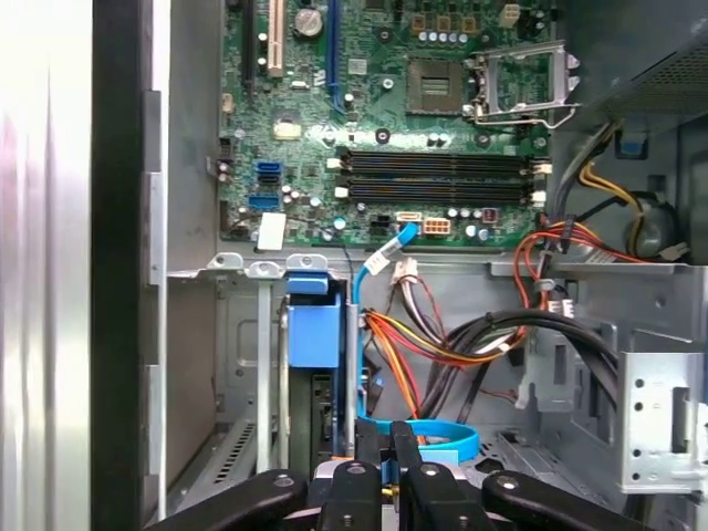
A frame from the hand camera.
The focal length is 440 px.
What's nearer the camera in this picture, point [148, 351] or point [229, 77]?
point [148, 351]
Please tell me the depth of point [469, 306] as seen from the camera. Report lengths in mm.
341
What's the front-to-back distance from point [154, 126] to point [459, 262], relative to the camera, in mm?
168
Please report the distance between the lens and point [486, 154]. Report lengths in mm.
323
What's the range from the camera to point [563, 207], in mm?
322
